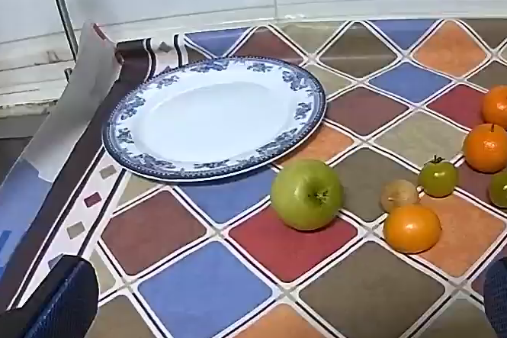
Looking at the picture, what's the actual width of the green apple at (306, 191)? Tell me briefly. Close to 49 mm.
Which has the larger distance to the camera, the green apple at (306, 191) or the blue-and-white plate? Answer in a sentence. My answer is the blue-and-white plate.
